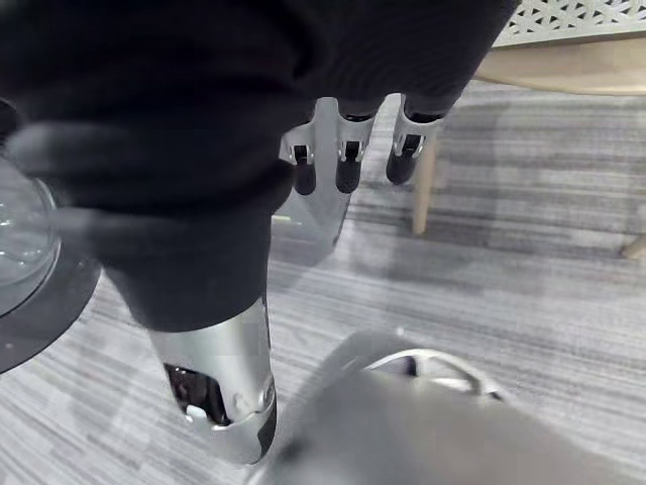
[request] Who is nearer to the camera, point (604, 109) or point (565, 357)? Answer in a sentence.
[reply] Between point (604, 109) and point (565, 357), the one more in the foreground is point (565, 357).
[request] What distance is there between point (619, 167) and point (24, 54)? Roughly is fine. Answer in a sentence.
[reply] Going straight from point (619, 167) to point (24, 54) covers 0.84 meters.
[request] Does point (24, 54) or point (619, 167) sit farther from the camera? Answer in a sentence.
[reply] Checking point (24, 54) against point (619, 167), the farther from the camera turns out to be point (619, 167).
